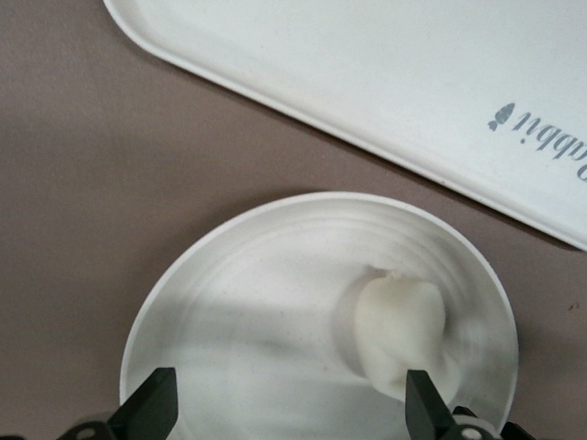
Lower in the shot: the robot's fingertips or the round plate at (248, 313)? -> The robot's fingertips
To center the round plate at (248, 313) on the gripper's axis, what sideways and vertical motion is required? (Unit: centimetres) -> Left 2.4 centimeters / up 2.4 centimeters
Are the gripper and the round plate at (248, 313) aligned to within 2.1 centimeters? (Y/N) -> N
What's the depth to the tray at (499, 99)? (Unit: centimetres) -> 19.3 centimeters
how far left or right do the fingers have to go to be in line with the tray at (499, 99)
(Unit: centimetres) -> Right 10.2 centimeters
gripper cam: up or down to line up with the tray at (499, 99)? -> Up
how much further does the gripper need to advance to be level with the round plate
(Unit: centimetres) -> 3.6 centimeters
